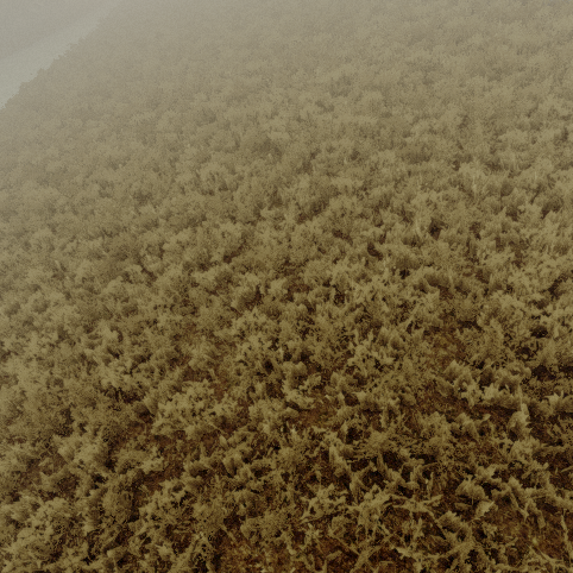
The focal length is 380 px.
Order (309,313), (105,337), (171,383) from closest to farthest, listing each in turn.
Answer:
(171,383) < (309,313) < (105,337)

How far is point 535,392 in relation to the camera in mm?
4841

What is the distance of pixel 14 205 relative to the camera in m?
10.9

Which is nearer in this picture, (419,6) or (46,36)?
(419,6)

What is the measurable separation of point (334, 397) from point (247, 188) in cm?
510

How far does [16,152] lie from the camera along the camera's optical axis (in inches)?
549

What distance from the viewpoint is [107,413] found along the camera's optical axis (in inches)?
205

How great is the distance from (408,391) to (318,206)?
4375 mm

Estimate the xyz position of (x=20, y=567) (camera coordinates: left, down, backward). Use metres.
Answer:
(3.07, 3.23, -4.34)

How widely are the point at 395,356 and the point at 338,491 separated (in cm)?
187

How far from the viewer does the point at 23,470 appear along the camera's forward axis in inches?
212

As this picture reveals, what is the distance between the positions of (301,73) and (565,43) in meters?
7.13

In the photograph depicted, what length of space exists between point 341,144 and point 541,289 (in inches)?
202

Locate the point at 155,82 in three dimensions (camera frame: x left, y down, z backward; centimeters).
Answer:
(620, -962, -1701)

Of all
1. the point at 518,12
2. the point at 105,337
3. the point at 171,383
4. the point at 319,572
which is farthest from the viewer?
the point at 518,12

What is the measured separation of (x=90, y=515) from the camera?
15.4 feet

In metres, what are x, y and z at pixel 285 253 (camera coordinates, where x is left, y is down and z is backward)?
(0.03, -0.62, -7.03)

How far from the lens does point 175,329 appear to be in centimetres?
652

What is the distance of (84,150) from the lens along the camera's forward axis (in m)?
12.4

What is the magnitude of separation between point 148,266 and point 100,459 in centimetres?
371

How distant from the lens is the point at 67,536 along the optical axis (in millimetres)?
4755

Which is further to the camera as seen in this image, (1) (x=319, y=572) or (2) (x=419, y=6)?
(2) (x=419, y=6)
